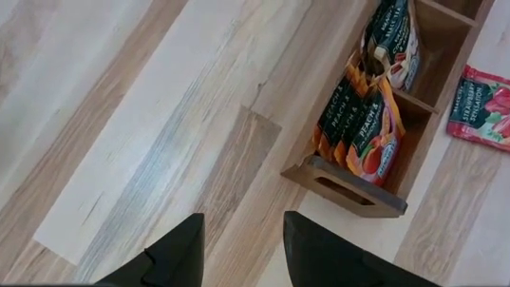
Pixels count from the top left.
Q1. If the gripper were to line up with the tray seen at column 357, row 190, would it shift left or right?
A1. right

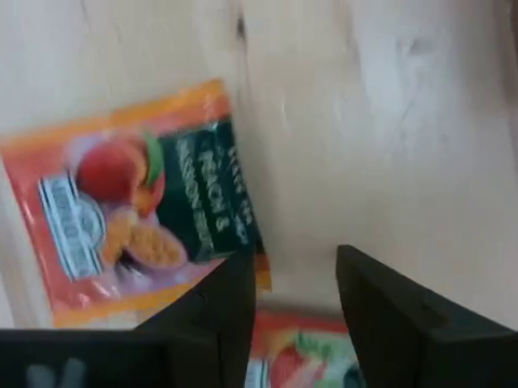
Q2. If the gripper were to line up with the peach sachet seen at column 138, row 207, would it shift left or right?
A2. left

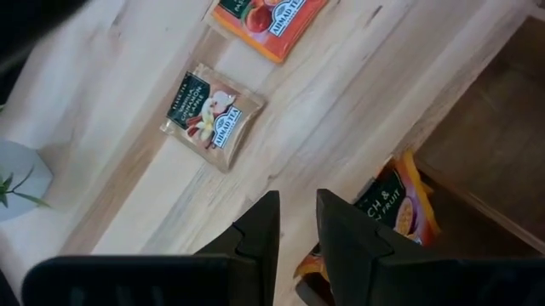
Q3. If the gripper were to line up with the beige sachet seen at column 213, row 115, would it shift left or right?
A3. left

